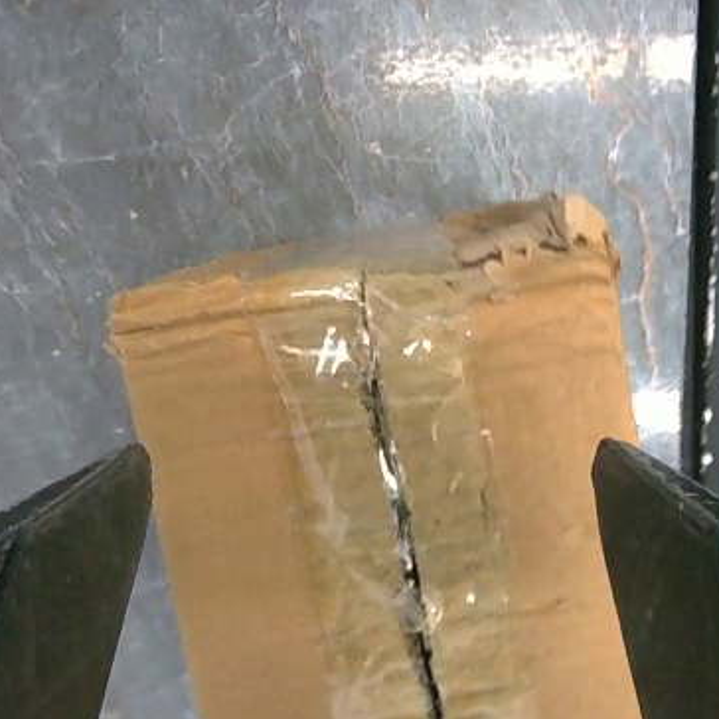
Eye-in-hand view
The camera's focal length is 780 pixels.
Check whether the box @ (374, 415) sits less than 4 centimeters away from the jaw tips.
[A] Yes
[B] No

[A]

